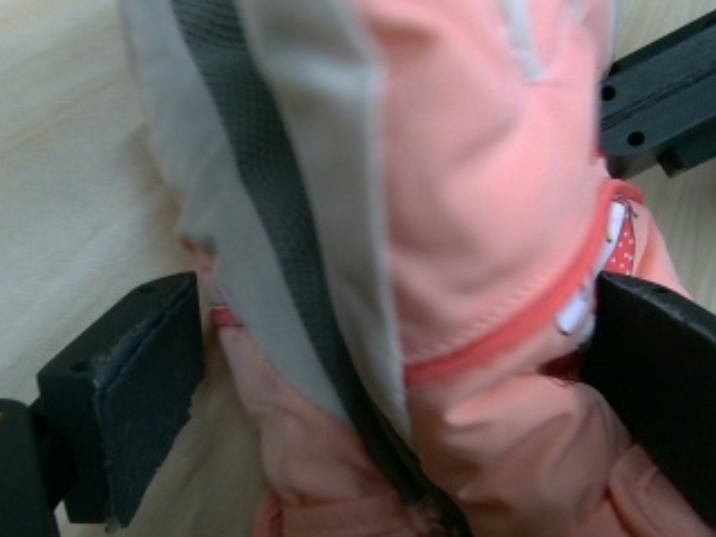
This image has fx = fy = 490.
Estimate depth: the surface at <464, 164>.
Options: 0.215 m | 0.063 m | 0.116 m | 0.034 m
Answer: 0.063 m
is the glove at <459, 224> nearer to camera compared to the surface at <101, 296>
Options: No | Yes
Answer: Yes
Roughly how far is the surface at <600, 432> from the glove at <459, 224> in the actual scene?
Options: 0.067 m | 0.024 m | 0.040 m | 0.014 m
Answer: 0.040 m
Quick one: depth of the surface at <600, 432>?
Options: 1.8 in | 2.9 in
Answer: 2.9 in
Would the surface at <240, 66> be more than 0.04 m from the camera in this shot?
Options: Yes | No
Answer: Yes
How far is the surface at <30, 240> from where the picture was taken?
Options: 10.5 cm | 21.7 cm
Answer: 10.5 cm
